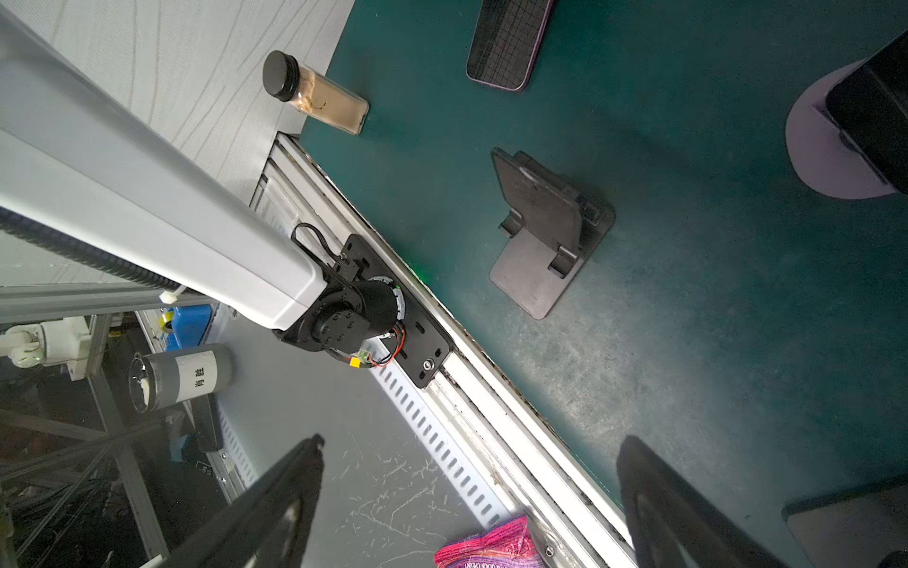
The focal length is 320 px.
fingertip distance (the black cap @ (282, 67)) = 39 cm.
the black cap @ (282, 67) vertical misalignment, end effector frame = Up: 12 cm.
